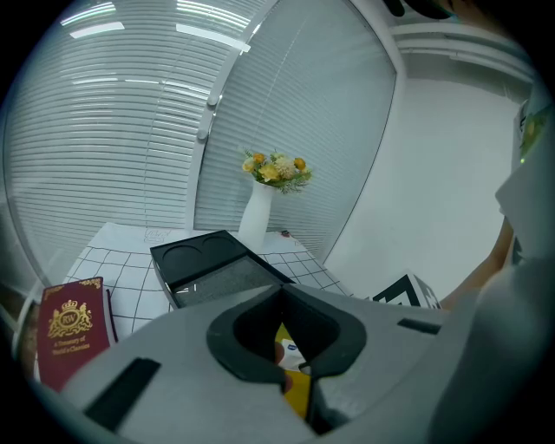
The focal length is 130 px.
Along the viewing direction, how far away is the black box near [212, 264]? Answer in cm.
24.1 cm
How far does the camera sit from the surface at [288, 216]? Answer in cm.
69.3 cm
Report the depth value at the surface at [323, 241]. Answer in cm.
101.6 cm
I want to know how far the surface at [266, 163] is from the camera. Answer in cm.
36.0 cm
